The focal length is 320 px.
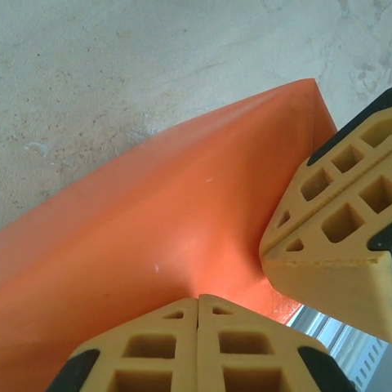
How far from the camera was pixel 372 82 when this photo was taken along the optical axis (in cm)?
40.3

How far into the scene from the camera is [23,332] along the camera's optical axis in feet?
0.238

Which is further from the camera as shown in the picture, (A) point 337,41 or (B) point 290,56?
(A) point 337,41

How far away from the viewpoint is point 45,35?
21.4 centimetres

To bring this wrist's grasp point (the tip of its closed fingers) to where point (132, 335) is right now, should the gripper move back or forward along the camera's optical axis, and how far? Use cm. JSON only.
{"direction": "back", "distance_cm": 2.4}

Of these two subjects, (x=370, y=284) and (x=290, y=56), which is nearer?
(x=370, y=284)

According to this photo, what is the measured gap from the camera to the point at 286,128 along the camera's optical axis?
4.45 inches

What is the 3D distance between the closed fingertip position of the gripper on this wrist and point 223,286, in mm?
11

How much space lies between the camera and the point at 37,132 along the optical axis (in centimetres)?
21.0

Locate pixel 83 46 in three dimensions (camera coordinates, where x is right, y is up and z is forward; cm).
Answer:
(-8.1, 10.7, 22.6)

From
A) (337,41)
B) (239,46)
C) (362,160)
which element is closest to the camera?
(362,160)

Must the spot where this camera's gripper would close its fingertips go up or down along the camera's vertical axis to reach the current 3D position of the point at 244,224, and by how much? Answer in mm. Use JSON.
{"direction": "up", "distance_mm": 24}

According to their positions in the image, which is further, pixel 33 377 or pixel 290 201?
pixel 290 201

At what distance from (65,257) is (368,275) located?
2.83 inches

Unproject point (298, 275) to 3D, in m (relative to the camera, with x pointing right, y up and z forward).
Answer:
(0.029, -0.022, 0.090)

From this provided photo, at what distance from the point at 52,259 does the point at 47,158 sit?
15.5cm

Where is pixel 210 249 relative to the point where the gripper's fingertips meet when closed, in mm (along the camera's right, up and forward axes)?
(4, 18, 2)

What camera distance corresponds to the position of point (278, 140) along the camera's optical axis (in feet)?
0.365

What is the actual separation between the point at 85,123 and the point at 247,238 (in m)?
0.168

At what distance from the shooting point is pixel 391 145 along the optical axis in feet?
0.279

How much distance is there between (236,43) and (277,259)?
259 millimetres

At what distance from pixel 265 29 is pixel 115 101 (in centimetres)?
17.9

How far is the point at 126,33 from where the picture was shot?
243 millimetres

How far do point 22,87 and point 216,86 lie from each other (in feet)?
0.508

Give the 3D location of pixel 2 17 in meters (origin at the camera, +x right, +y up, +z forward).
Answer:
(-0.125, 0.115, 0.202)

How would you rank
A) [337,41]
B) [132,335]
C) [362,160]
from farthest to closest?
[337,41] → [362,160] → [132,335]

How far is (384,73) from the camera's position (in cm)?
41.9
